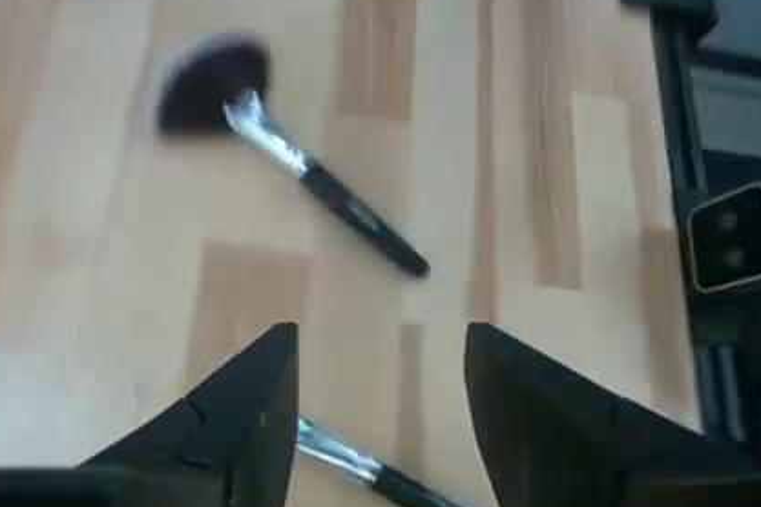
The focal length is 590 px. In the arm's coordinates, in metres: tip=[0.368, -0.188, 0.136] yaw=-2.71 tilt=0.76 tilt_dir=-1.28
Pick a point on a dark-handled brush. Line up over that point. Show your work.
Dark-handled brush: at (216, 88)
Going straight down, the gripper lands at: (314, 435)
Offset right in the picture ~ -0.049 m
Offset up in the picture ~ 0.152 m
Picture right, in the arm's axes = (cos(yaw), sin(yaw)) = (cos(-2.71), sin(-2.71)) = (-0.908, -0.418)
Picture up, in the arm's axes = (-sin(yaw), cos(yaw)) = (0.418, -0.908)
Move = offset right * picture right + offset up * picture up = -0.049 * (-0.908, -0.418) + 0.152 * (0.418, -0.908) = (0.108, -0.118) m
Target = tip + move = (0.368, -0.188) + (0.108, -0.118) = (0.476, -0.306) m
Length of the move = sqrt(0.108**2 + (-0.118)**2) = 0.160 m
Lined up already (within 0.02 m)? 0.160 >= 0.02, so no
